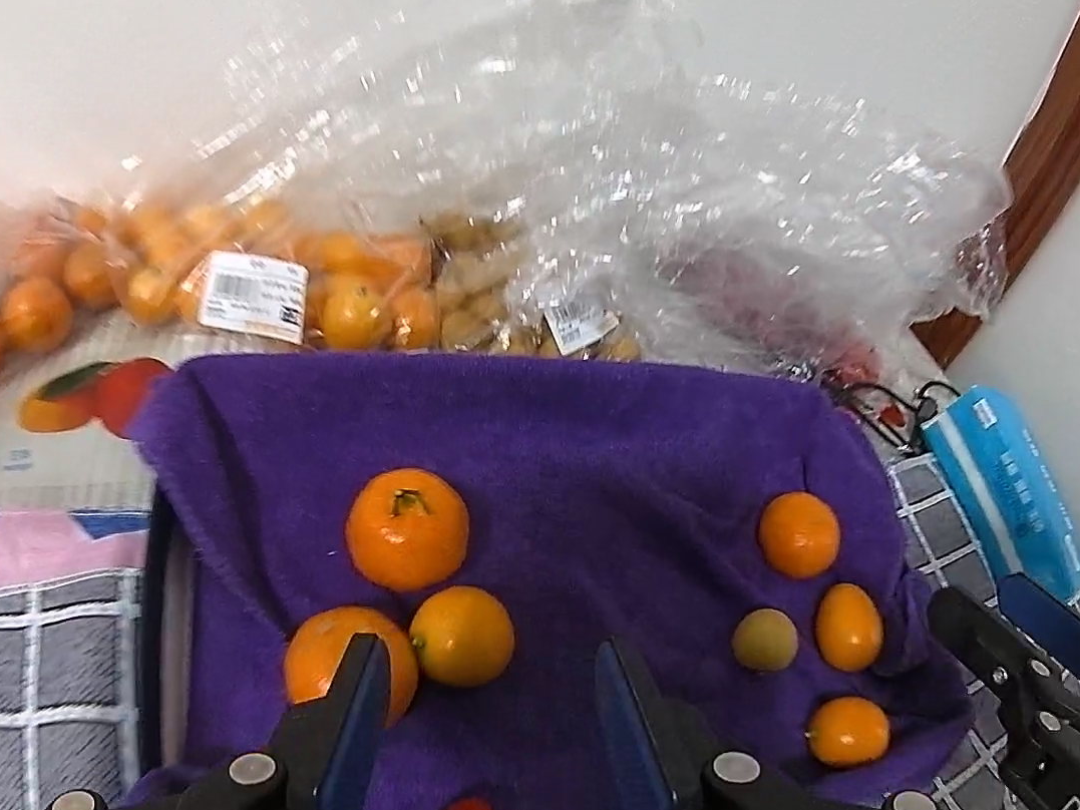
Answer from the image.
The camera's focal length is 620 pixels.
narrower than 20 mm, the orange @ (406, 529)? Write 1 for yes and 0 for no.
0
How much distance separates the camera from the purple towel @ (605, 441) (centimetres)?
28.3
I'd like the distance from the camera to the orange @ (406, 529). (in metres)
0.200
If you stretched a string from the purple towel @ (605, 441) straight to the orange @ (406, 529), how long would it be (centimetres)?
12.1
